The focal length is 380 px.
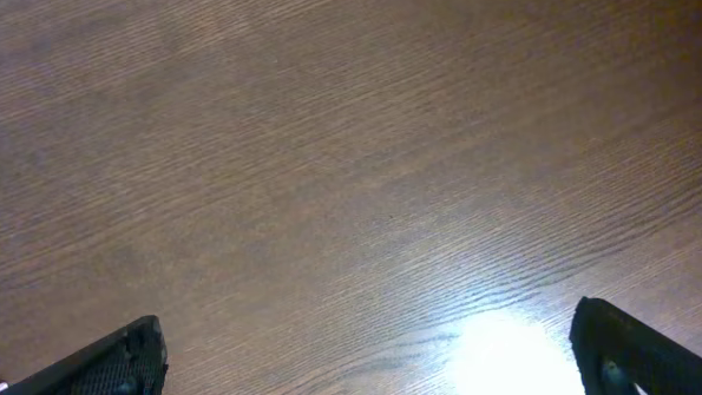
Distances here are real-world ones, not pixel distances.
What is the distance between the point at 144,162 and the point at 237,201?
69 mm

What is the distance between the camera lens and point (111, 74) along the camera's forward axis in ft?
0.863

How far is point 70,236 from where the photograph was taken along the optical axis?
26.0 centimetres

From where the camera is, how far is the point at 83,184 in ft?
0.855

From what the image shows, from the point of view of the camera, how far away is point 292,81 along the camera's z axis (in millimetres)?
282

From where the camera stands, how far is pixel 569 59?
31.5 cm

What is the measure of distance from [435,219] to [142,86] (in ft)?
0.771

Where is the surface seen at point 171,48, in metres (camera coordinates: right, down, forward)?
(-0.127, -0.105, 0.269)

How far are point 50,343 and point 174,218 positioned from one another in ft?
0.386

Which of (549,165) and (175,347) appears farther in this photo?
(549,165)

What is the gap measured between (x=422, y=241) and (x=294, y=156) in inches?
4.62

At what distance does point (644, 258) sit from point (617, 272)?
0.094 feet

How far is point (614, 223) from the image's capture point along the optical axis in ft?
1.056

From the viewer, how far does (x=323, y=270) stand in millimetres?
286

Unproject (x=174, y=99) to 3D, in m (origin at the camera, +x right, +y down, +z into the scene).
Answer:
(-0.125, -0.069, 0.269)

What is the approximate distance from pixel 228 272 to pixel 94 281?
90mm

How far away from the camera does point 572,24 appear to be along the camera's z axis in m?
0.315

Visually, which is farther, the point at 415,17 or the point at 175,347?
the point at 415,17

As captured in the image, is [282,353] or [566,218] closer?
[282,353]

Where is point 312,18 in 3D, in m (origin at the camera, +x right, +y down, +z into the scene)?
(-0.029, -0.133, 0.284)

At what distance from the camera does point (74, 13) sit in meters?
0.260
